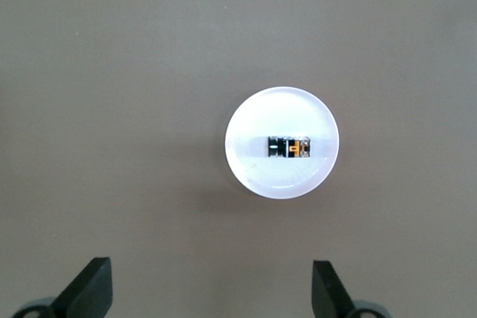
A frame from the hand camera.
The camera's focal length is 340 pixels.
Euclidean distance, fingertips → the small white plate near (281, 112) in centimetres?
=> 42.2
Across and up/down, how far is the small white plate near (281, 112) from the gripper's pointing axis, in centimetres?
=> right: 8.7; up: 6.5
